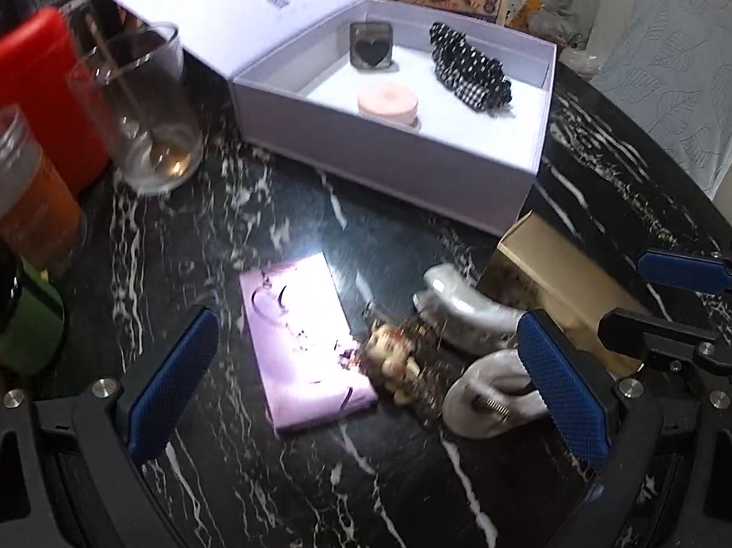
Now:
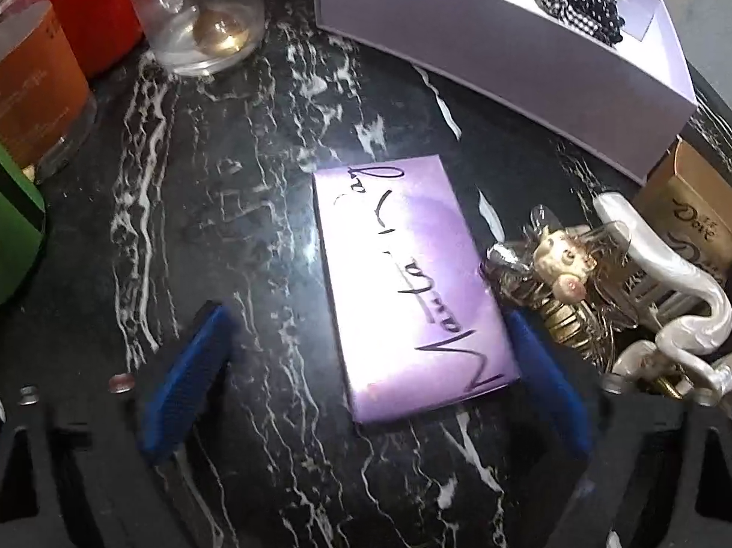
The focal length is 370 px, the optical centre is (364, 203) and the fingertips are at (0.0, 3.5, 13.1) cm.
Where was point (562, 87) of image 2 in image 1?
[423, 176]
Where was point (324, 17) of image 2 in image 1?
[247, 132]
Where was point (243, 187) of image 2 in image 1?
[197, 281]
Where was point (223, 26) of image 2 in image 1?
[171, 152]
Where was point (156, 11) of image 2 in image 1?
[120, 140]
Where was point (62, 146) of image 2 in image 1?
[67, 253]
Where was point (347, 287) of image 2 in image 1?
[263, 349]
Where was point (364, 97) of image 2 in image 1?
[277, 203]
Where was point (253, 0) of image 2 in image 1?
[191, 126]
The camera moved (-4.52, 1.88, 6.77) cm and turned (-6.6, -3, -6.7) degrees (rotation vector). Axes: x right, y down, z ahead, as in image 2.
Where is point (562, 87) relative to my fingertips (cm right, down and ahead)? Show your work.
Match in image 1: (423, 176)
Lens distortion: too large to triangulate
Depth by eye ≈ 15.7 cm
Right of the camera ≈ 9.7 cm
Down from the camera ≈ -5.7 cm
Offset = (right, down, depth) − fingertips = (9.7, -5.7, 15.7) − (0.0, 3.5, 13.1) = (9.7, -9.2, 2.6) cm
Between the fingers? no
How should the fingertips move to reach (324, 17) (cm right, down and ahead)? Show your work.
Match in image 1: (247, 132)
Lens distortion: too large to triangulate
Depth by eye ≈ 21.3 cm
Right of the camera ≈ -2.5 cm
Down from the camera ≈ -11.9 cm
Offset = (right, down, depth) − fingertips = (-2.5, -11.9, 21.3) − (0.0, 3.5, 13.1) = (-2.5, -15.4, 8.2) cm
Between the fingers? no
